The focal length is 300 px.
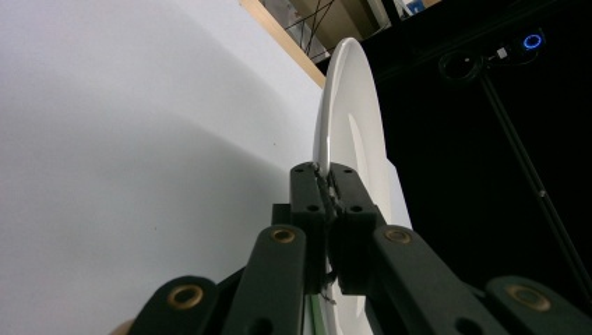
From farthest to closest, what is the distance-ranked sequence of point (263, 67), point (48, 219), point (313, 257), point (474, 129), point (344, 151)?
1. point (474, 129)
2. point (263, 67)
3. point (344, 151)
4. point (48, 219)
5. point (313, 257)

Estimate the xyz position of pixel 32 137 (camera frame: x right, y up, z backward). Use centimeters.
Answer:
(-10.9, 1.3, -12.5)

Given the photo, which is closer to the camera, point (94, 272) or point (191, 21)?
point (94, 272)

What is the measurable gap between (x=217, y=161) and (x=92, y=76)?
89 mm

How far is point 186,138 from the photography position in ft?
0.65

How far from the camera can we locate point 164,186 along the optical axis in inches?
6.79

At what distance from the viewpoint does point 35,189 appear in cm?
12.0

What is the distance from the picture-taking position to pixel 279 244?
7.0 centimetres

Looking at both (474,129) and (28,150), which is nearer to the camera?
(28,150)

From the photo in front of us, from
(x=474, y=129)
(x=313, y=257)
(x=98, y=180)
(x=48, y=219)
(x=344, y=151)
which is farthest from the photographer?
(x=474, y=129)

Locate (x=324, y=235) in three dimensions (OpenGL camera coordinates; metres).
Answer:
(0.008, -0.019, -0.084)

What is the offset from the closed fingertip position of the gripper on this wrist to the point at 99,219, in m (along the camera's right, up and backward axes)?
(-0.099, -0.016, -0.024)

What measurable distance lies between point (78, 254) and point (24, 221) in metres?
0.02

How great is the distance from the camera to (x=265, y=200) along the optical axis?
0.25 metres

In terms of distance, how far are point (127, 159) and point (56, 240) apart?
5.1 cm

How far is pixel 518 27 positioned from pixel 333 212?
3.131ft

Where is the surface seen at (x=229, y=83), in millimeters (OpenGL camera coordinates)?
(-57, 73, -261)

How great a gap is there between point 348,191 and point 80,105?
5.36 inches

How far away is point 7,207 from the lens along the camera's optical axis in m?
0.11

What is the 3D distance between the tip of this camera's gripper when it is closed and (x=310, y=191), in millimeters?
19

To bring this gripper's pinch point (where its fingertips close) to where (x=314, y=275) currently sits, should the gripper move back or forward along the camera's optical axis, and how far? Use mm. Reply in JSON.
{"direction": "back", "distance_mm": 28}

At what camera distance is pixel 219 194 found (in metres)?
0.21

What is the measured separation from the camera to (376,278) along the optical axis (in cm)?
7.4

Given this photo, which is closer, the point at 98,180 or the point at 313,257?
the point at 313,257

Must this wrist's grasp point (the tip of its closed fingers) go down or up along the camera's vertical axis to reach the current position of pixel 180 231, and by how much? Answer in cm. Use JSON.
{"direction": "down", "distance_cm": 2.9}

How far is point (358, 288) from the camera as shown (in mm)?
85

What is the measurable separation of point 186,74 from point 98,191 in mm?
110
